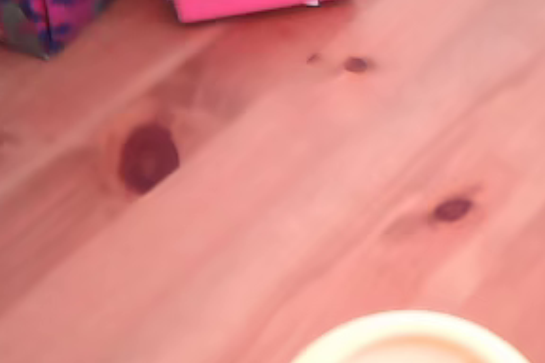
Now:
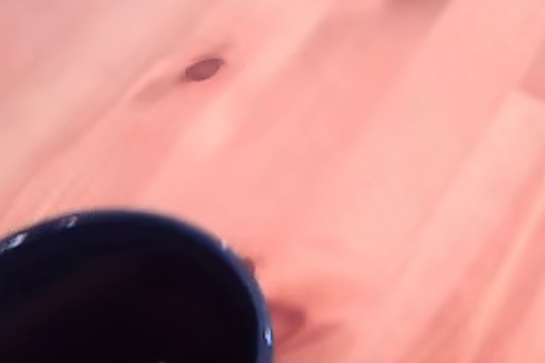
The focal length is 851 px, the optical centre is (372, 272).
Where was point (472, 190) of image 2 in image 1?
out of view
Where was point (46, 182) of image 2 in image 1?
[295, 311]
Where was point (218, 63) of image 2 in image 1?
[467, 205]
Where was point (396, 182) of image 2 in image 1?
out of view
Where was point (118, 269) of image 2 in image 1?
out of view
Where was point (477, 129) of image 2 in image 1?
out of view
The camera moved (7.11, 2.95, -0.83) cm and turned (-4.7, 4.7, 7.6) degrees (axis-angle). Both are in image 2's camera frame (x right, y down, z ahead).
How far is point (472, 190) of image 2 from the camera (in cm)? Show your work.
In image 1: out of view, so can't triangulate
Estimated depth ~ 33.3 cm
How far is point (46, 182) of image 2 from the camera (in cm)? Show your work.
In image 1: (295, 311)
Lens distortion: small
Without the rotation = (295, 311) rotated by (4.7, -4.7, -7.6) degrees = (225, 256)
Shift in x = 225 - 46 = 179 px
Pixels from centre = 225 - 372 = -147 px
Depth = (focal length * move right - pixels from centre * move ahead) / shift = (851 * 7.11 - (-147) * (-0.83)) / 179 = (6050.61 - 122.01) / 179 = 5928.6 / 179 = 33.1 cm
